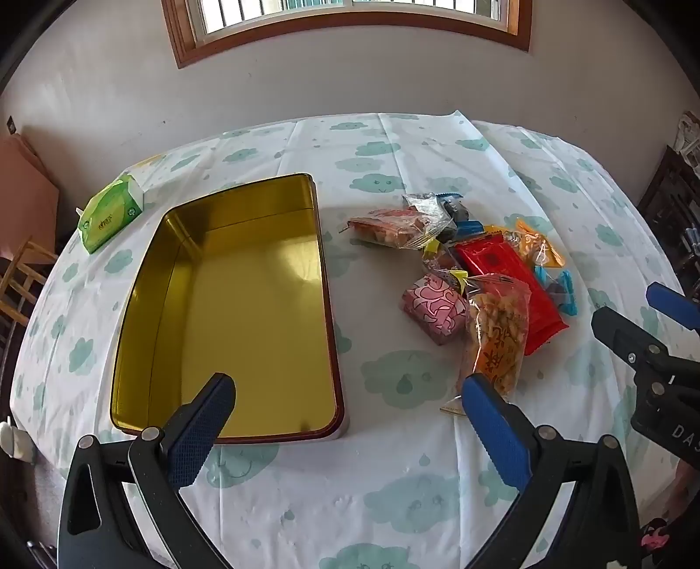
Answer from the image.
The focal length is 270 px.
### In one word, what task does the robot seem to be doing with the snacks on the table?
Packing

### Compare the depth of the red packet near <541, 314> and the open tin near <245, 306>; which is closer to the camera?
red packet

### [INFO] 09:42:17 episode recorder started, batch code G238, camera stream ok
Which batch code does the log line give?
G238

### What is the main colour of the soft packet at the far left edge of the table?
Bright green

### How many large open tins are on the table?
There is one large open tin on the table.

